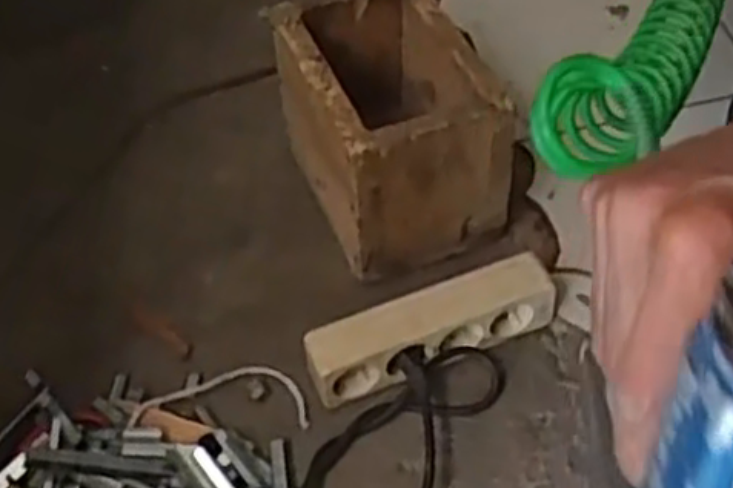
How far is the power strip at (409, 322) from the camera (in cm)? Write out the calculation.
Edges: (309, 377), (555, 283)
True span ≈ 20.8 cm
Span in pixels = √((555 − 309)² + (377 − 283)²) = 263 px
Focal length ≈ 990 px
Distance = focal length × true span / span in pixels = 990 × 20.8 / 263 = 78.3 cm
